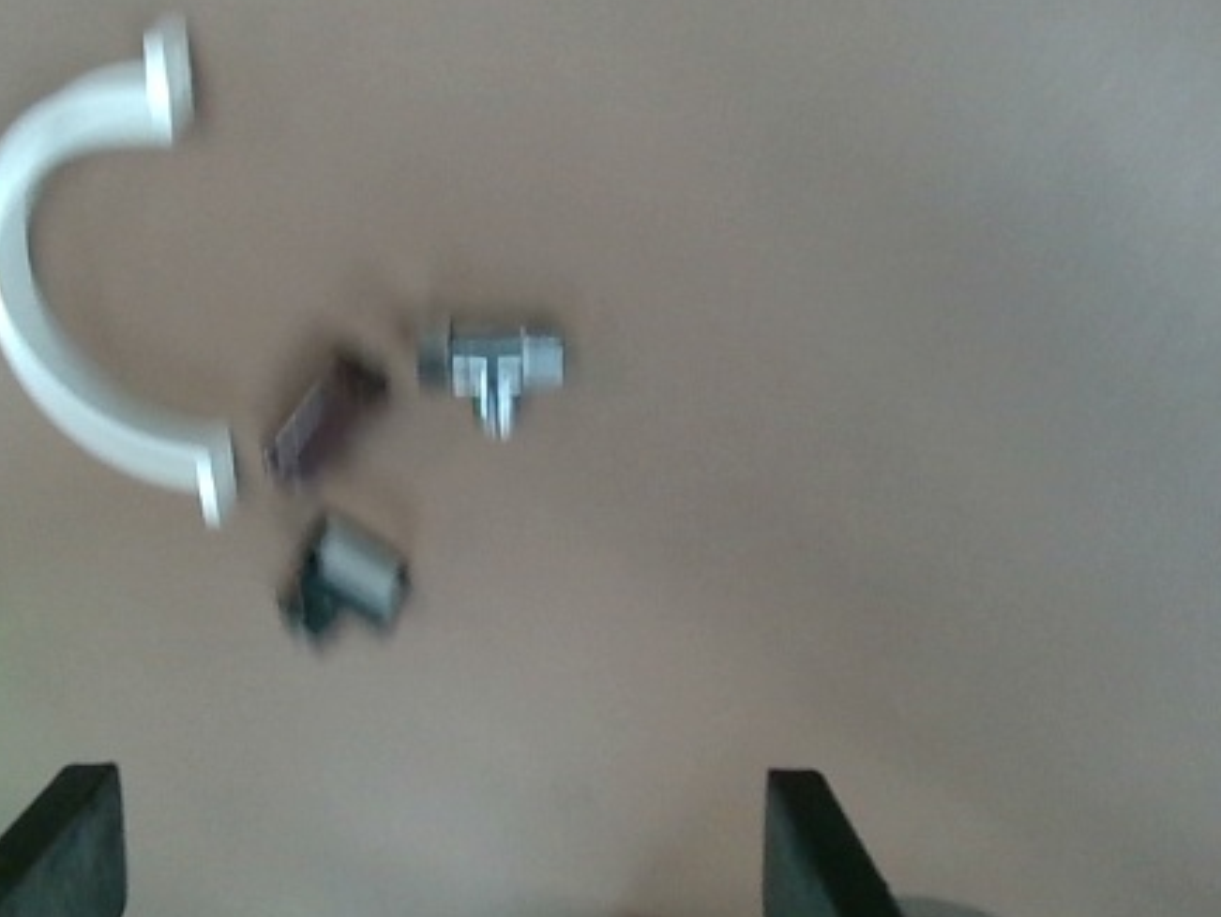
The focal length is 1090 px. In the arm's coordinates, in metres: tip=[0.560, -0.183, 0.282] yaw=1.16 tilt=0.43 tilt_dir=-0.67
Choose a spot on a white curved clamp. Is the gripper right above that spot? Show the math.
White curved clamp: at (125, 102)
Going straight down, the gripper lands at: (570, 221)
Gap right in the picture ≈ -0.162 m
Gap up in the picture ≈ 0.046 m
Picture right, in the arm's axes = (cos(yaw), sin(yaw)) = (cos(1.16), sin(1.16)) = (0.399, 0.917)
Picture up, in the arm's axes = (-sin(yaw), cos(yaw)) = (-0.917, 0.399)
Move = gap right × picture right + gap up × picture up = -0.162 × (0.399, 0.917) + 0.046 × (-0.917, 0.399) = (-0.107, -0.130) m
New position = tip + move = (0.560, -0.183) + (-0.107, -0.130) = (0.453, -0.313) m
Distance to move = √((-0.107)² + (-0.130)²) = 0.168 m
Lined up (within 0.02 m)? 0.168 ≥ 0.02, so no
